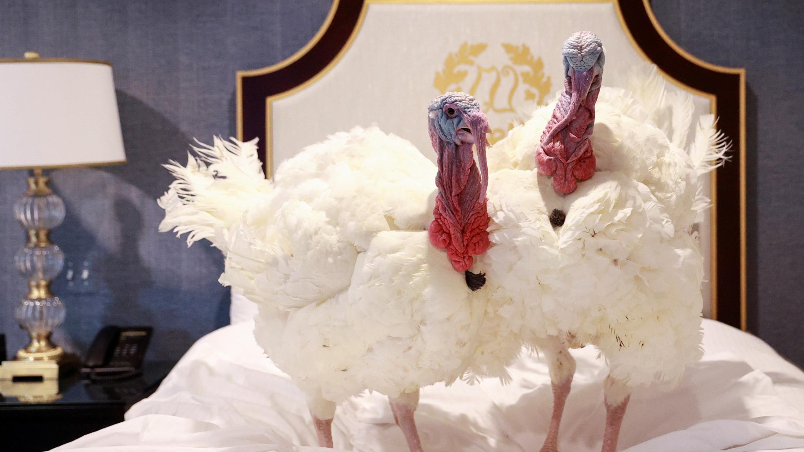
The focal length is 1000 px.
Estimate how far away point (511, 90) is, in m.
2.899
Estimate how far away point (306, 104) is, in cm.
291.8
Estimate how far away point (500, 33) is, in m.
2.890
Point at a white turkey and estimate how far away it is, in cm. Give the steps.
Pixel: (599, 235)
Edge pixels: (599, 42), (602, 447)
Apparent span = √((602 − 599)² + (447 − 42)²) = 405 px
Physical span ≈ 76.1 cm
Distance from the camera = focal length × physical span ÷ apparent span = 1000 × 76.1 ÷ 405 = 187.9 cm
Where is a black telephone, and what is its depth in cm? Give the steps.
Pixel: (117, 352)
Edge pixels: (82, 375), (152, 329)
Apparent span = √((152 − 82)² + (375 − 329)²) = 84 px
Physical span ≈ 24.0 cm
Distance from the camera = focal length × physical span ÷ apparent span = 1000 × 24.0 ÷ 84 = 285.7 cm
